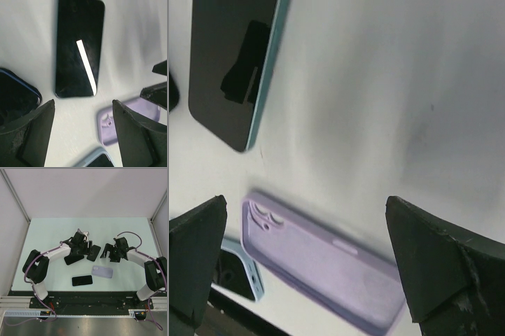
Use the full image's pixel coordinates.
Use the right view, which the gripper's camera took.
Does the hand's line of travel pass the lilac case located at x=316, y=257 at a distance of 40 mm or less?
nope

